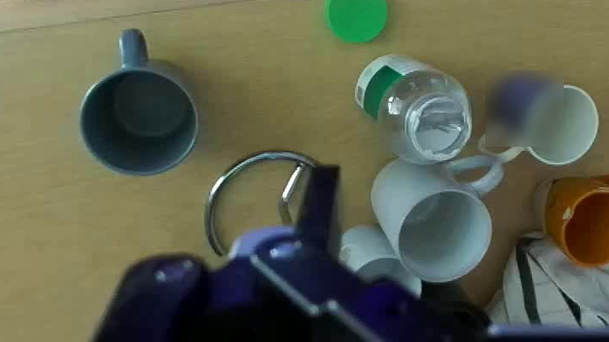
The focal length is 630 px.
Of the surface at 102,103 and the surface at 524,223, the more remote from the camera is the surface at 524,223.
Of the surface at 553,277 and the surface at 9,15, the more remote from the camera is the surface at 553,277.
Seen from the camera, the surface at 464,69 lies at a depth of 634 millimeters.
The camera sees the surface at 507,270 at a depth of 686 millimeters.
